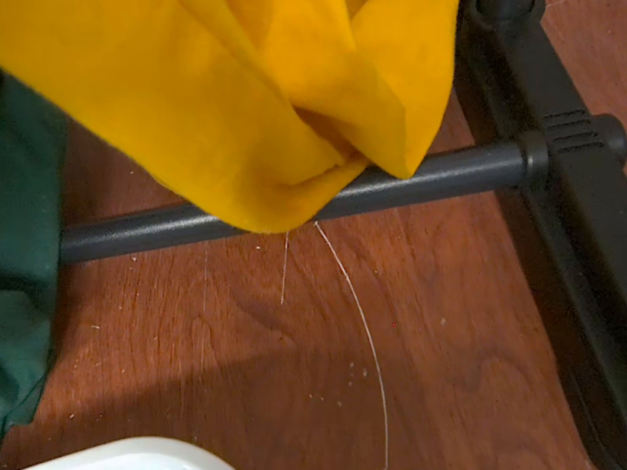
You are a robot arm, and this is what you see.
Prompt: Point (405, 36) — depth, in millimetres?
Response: 242

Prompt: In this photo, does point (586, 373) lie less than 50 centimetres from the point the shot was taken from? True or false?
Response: true

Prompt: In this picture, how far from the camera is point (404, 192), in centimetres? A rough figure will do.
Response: 23

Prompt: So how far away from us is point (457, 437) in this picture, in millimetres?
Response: 209

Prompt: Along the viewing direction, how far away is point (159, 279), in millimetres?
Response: 251

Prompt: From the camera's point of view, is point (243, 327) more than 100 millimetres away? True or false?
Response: true

